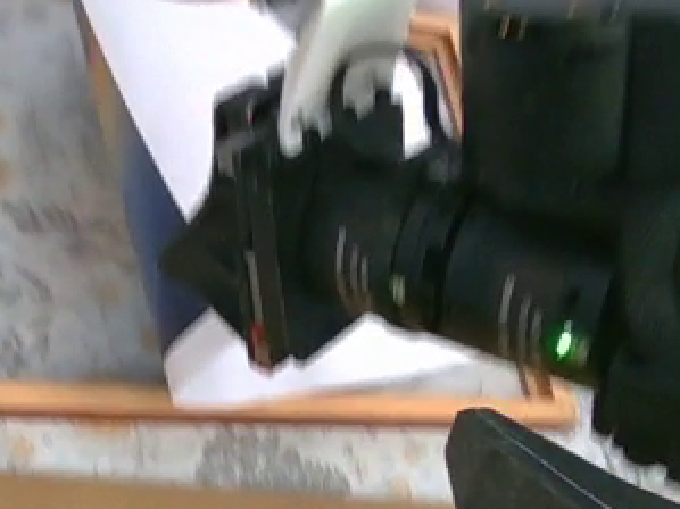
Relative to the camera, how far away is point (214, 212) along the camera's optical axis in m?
0.37

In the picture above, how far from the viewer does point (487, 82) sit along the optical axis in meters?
0.25

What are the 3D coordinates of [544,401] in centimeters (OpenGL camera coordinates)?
(12.5, -9.3, -63.7)

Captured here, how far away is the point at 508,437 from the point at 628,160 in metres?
0.13

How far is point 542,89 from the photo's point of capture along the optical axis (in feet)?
0.79

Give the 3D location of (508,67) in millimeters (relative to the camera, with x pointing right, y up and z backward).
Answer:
(39, 44, -244)

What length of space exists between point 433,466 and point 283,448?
0.09 metres

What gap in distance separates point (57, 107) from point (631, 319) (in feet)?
1.46

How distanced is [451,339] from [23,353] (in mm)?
293

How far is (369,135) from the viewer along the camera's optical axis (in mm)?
330

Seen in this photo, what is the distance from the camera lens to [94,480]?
0.49 m

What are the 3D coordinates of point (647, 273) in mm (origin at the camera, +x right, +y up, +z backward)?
(73, -5, -253)

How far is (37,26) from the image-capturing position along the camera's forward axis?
0.64 m

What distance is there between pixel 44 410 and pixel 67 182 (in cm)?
15.4

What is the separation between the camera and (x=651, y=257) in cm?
25.2

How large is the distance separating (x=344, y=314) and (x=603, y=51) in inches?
5.90

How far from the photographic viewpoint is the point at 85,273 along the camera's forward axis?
55.3cm

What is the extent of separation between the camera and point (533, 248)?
27.9cm
